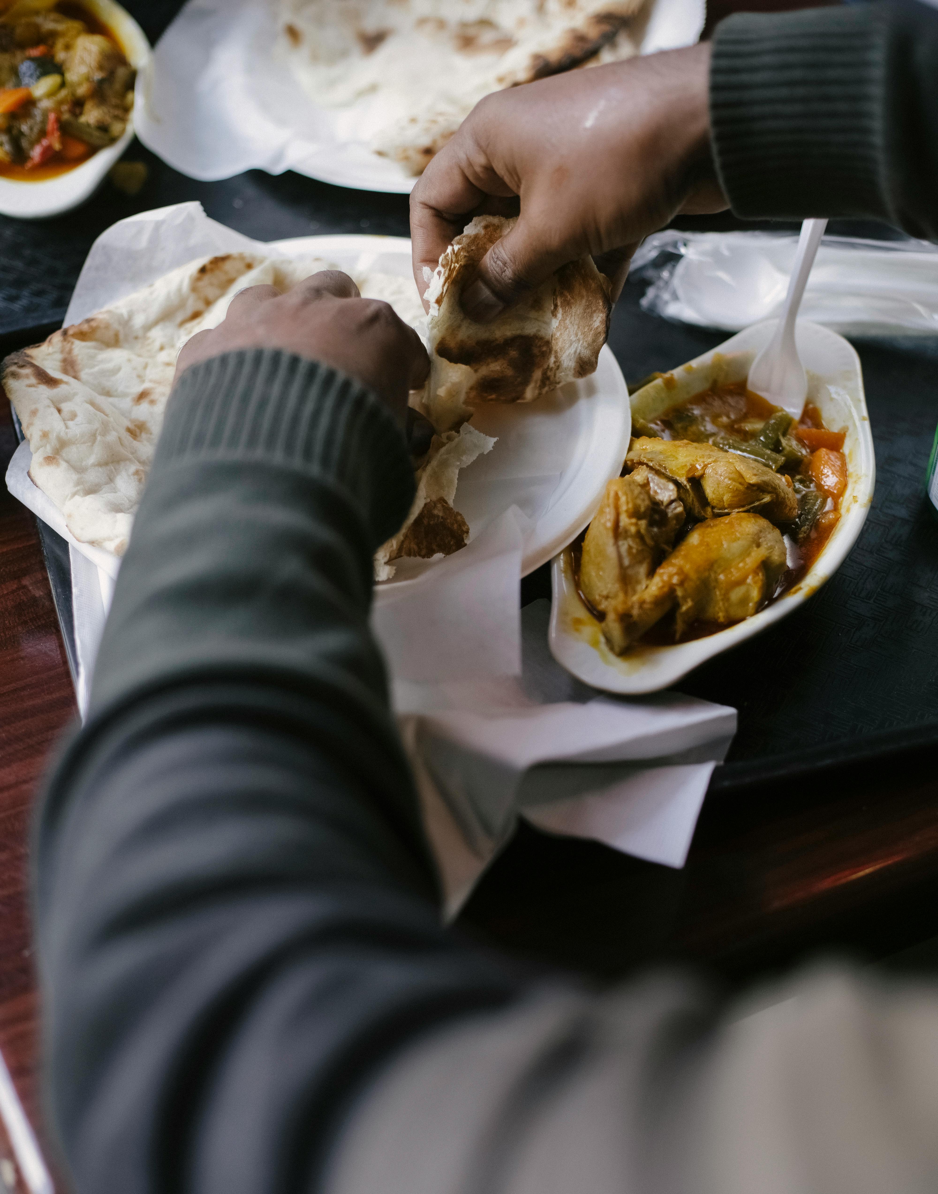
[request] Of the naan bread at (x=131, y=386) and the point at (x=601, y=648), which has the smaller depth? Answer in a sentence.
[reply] The point at (x=601, y=648) is in front.
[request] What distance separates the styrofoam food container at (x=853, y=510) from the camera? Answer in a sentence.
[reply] The styrofoam food container at (x=853, y=510) sits about 19.7 inches away.
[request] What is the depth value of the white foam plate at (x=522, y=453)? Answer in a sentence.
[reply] The camera is 20.9 inches from the white foam plate at (x=522, y=453).
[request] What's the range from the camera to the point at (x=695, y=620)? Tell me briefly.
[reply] Roughly 18.9 inches.
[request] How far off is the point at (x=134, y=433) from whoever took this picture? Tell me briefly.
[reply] About 20.5 inches from the camera.
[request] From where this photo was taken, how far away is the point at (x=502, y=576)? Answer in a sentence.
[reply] The point at (x=502, y=576) sits about 18.4 inches away.
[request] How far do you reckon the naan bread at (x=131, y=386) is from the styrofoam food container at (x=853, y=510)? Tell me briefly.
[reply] Looks like 12.3 inches.
